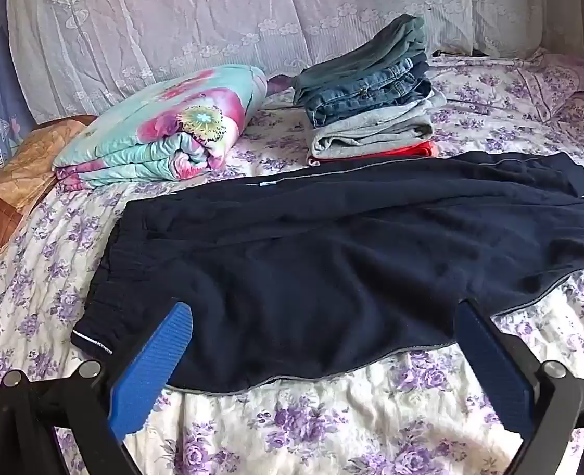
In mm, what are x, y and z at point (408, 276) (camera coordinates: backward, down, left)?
(-297, 39, -113)

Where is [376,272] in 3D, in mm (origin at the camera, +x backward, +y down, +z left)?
(-314, 36, -84)

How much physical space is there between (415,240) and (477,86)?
558mm

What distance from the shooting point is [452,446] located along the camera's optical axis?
0.168 metres

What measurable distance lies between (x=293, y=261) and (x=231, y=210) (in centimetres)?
9.8

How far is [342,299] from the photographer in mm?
300

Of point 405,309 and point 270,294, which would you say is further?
point 270,294

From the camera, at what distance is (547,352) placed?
7.70 inches

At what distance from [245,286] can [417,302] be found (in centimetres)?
17.1

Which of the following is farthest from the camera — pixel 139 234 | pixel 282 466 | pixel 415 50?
pixel 415 50

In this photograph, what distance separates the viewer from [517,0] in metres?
0.521

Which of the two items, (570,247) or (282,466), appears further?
(570,247)

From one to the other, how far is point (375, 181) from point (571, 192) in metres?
0.326

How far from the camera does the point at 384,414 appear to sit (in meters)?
0.203

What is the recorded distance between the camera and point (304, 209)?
37.7 cm

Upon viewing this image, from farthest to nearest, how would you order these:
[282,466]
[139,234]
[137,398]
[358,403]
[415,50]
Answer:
[415,50], [139,234], [358,403], [282,466], [137,398]

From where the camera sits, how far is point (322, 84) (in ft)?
1.551

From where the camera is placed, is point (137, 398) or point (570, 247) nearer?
point (137, 398)

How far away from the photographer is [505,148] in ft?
1.630

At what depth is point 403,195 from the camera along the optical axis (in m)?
0.373

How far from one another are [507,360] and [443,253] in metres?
0.266

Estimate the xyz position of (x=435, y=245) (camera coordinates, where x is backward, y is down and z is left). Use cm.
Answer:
(-32.7, 1.0, -15.6)

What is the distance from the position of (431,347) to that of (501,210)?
0.726 feet
